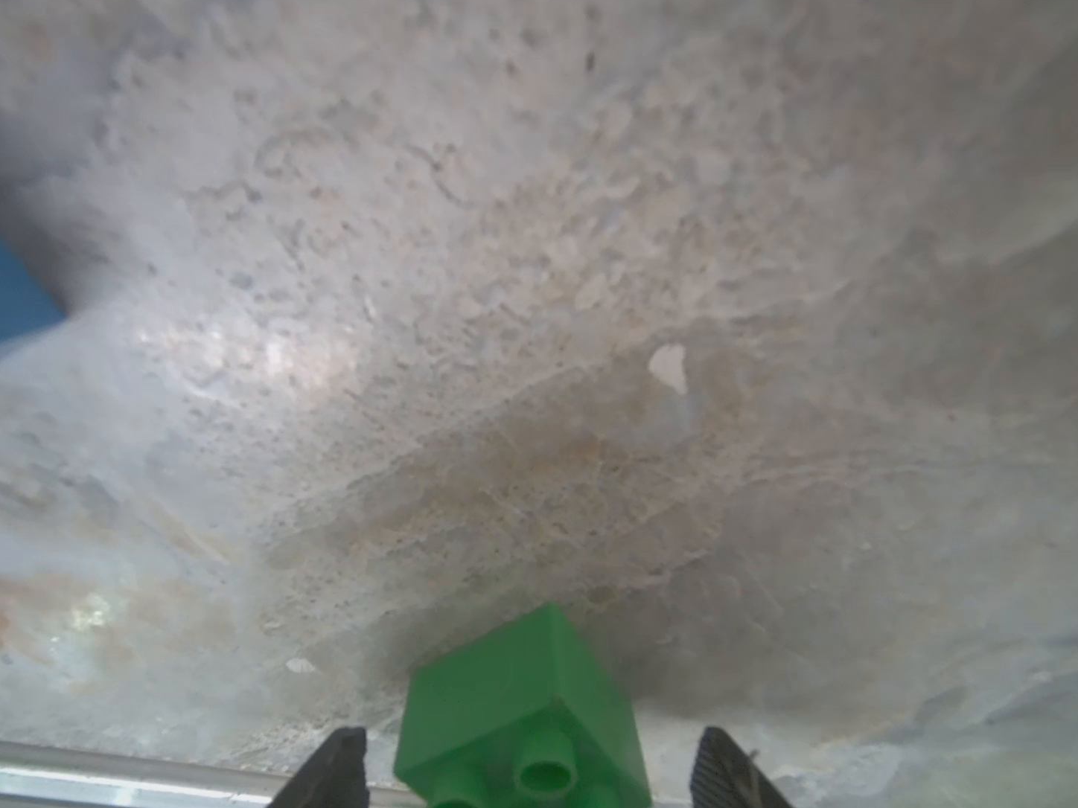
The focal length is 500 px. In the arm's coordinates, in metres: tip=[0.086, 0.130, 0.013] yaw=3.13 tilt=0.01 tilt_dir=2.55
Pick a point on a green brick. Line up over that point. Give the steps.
Green brick: pixel (520, 748)
Going straight down, the gripper lands at: (531, 746)
Error right in the image ~ -0.002 m
Error up in the image ~ 0.017 m
Image right, in the arm's axes = (cos(yaw), sin(yaw)) = (cos(3.13), sin(3.13)) = (-1.000, 0.012)
Image up, in the arm's axes = (-sin(yaw), cos(yaw)) = (-0.012, -1.000)
Move = error right * image right + error up * image up = -0.002 * (-1.000, 0.012) + 0.017 * (-0.012, -1.000) = (0.002, -0.017) m
New position = tip + move = (0.086, 0.130) + (0.002, -0.017) = (0.088, 0.113) m
Distance to move = sqrt(0.002**2 + (-0.017)**2) = 0.017 m
Lined up to begin with (within 0.02 m)? 0.017 < 0.02, so yes
